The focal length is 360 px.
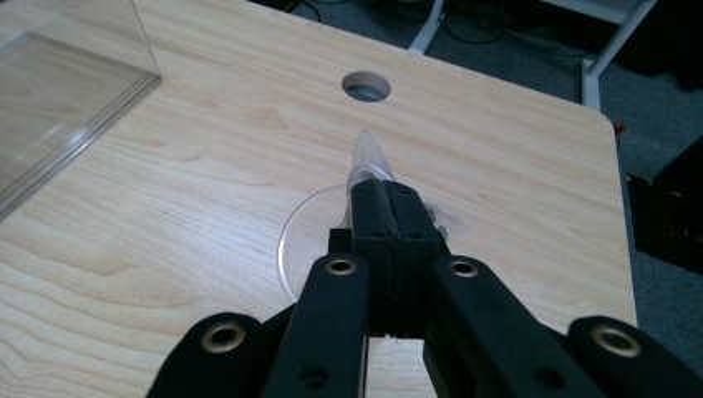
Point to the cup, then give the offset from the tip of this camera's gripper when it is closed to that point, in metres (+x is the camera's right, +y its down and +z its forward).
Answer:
[299, 241], offset (-0.045, 0.023, 0.140)

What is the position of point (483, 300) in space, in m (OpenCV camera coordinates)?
(0.023, 0.018, 0.064)

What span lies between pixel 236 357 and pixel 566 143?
1.235 ft

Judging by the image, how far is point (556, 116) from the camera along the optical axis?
0.369 meters

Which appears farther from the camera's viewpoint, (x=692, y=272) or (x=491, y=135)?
(x=692, y=272)

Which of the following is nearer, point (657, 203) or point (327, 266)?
point (327, 266)

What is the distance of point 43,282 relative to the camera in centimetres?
21.6

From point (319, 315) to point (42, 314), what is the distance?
230 millimetres

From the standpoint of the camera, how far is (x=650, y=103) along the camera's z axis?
1.670 metres

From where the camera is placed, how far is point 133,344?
20.2 cm

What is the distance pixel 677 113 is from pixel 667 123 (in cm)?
11.3

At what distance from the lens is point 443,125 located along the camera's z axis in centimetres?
34.1

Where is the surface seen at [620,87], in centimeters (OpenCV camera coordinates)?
(130.2, -53.8, 172.3)

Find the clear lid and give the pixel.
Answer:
(57, 106)

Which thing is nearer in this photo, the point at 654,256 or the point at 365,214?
the point at 365,214

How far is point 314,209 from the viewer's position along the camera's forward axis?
0.884ft

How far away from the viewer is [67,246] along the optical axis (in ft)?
0.758

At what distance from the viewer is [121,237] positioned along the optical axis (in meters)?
0.239

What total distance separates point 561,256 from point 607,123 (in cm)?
19.3
